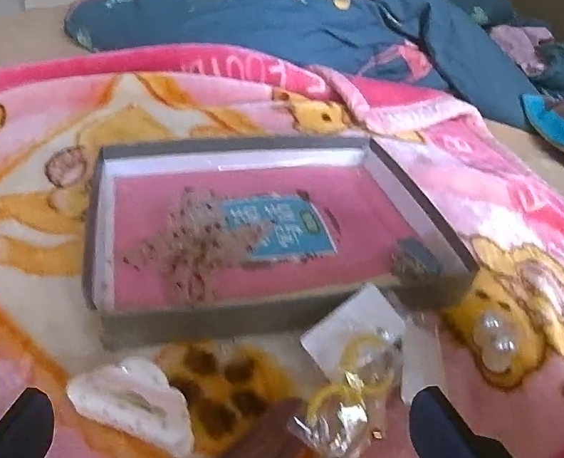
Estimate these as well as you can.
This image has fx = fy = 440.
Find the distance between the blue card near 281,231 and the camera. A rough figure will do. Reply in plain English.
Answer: Somewhere near 39 cm.
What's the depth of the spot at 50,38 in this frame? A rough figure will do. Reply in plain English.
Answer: I'd say 94 cm.
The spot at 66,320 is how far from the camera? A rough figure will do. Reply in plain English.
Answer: Looks like 28 cm.
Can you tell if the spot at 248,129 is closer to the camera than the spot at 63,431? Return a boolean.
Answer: False
